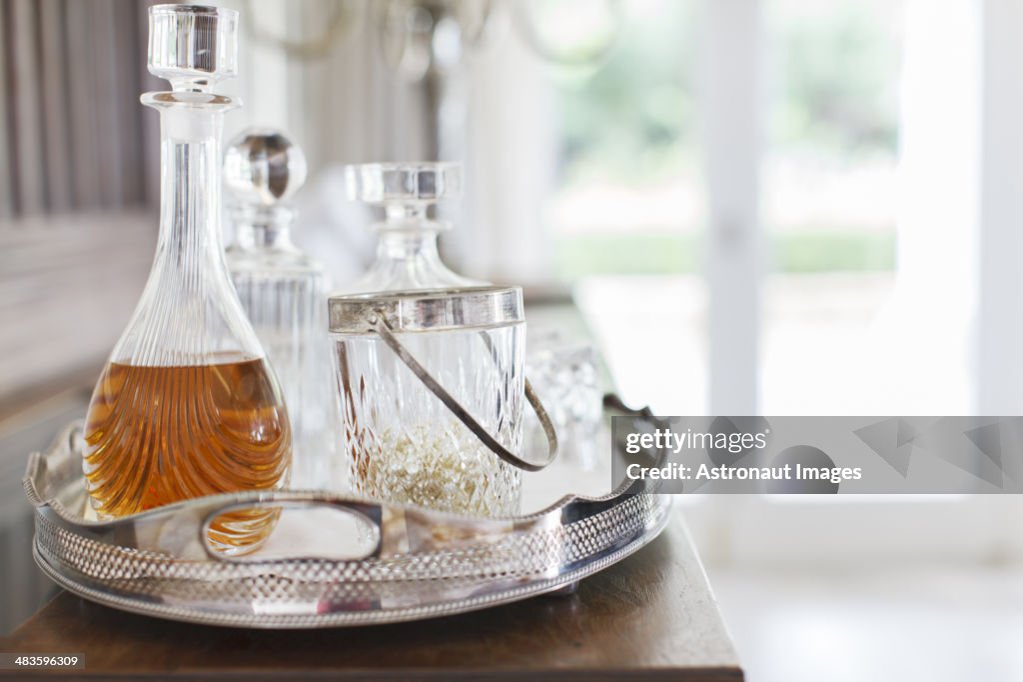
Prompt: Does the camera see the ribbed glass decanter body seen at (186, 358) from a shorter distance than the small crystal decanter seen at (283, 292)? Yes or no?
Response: yes

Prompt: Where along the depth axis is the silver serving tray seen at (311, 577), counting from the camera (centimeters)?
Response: 83.6 cm

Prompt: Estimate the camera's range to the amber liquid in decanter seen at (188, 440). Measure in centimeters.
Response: 92.0 cm

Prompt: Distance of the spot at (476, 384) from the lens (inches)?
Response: 37.3 in

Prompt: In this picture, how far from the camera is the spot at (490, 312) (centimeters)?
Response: 93.8 cm

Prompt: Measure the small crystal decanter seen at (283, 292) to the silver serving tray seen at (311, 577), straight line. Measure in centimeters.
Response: 38.1 cm

